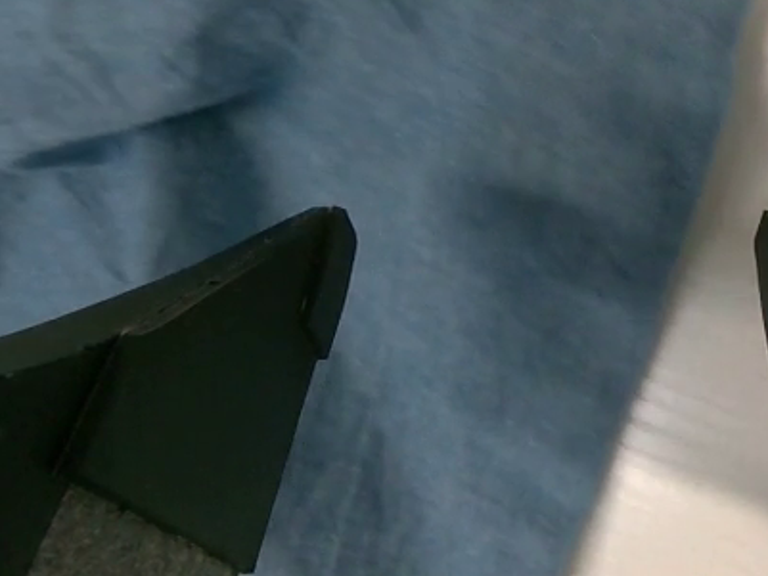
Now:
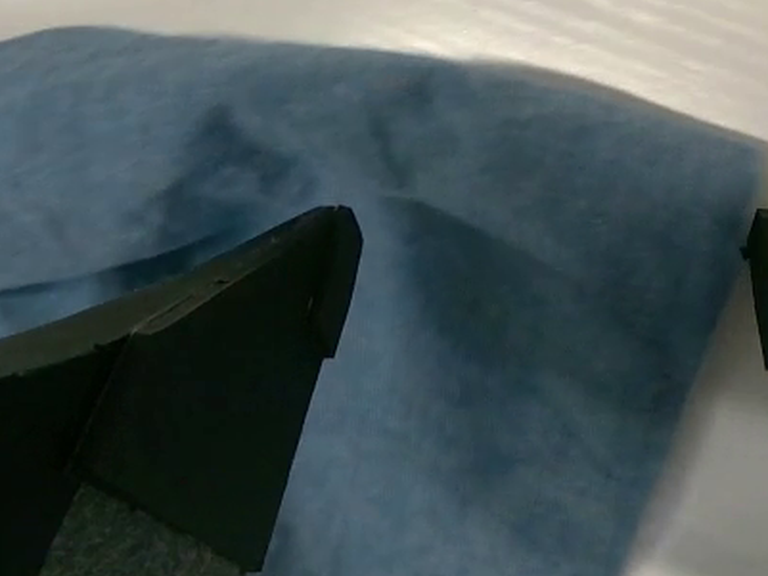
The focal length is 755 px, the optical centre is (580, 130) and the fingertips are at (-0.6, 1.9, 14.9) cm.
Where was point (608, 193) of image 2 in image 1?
[606, 11]
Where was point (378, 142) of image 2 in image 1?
out of view
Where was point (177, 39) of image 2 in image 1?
out of view
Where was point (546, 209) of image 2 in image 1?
[549, 31]
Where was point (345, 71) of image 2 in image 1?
out of view
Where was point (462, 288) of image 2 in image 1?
[477, 116]
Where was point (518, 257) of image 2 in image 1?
[525, 81]
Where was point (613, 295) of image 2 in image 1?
[617, 107]
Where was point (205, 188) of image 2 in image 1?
[233, 31]
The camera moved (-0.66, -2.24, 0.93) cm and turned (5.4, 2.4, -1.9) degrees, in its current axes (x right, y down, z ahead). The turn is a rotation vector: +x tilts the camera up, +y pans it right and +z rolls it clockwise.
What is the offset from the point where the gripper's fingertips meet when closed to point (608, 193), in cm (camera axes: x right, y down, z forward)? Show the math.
Same point in image 1: (606, 11)
Lens distortion: small
Without the rotation = (606, 11) rotated by (-5.4, -2.4, 1.9) degrees = (577, 84)
Disparity in y = 84 - 193 = -109 px
Pixels from centre = 84 - 130 = -46 px
Depth = (focal length * move down - pixels from centre * move ahead) / disparity = (755 * (-2.24) - (-46) * 0.93) / (-109) = (-1691.2 - (-42.78)) / (-109) = -1648.42 / (-109) = 15.1 cm
Right of the camera = (x - centre x) * depth / focal length = (608 - 580) * 15.1 / 755 = 0.6 cm
Down from the camera = (y - centre y) * depth / focal length = (193 - 130) * 15.1 / 755 = 1.3 cm
From the fingertips = (right, down, depth) - fingertips = (0.6, 1.3, 15.1) - (-0.6, 1.9, 14.9) = (1.2, -0.6, 0.2) cm
Between the fingers? maybe
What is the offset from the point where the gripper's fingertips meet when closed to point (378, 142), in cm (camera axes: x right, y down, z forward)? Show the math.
Same point in image 1: out of view, so can't triangulate
Depth ~ 15.2 cm
Right of the camera = (x - centre x) * depth / focal length = (378 - 580) * 15.2 / 755 = -4.1 cm
Down from the camera = (y - centre y) * depth / focal length = (142 - 130) * 15.2 / 755 = 0.2 cm
From the fingertips = (right, down, depth) - fingertips = (-4.1, 0.2, 15.2) - (-0.6, 1.9, 14.9) = (-3.5, -1.7, 0.3) cm
Between the fingers? maybe
